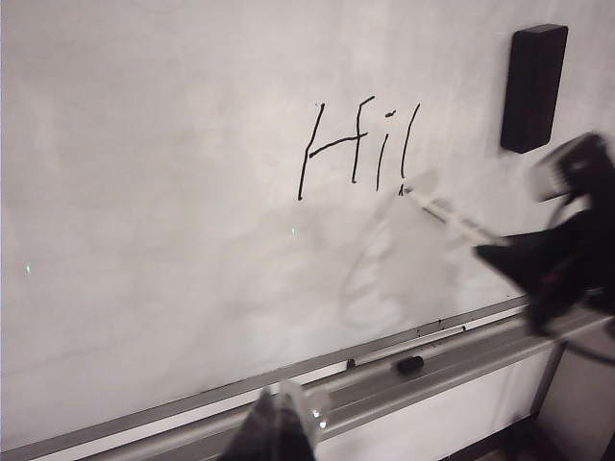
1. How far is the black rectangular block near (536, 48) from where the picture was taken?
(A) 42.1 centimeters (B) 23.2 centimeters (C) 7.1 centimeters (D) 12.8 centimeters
(A)
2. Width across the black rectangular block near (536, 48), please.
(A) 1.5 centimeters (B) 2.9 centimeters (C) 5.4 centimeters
(C)
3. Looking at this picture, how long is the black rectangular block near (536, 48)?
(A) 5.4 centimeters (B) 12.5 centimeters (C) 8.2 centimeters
(B)
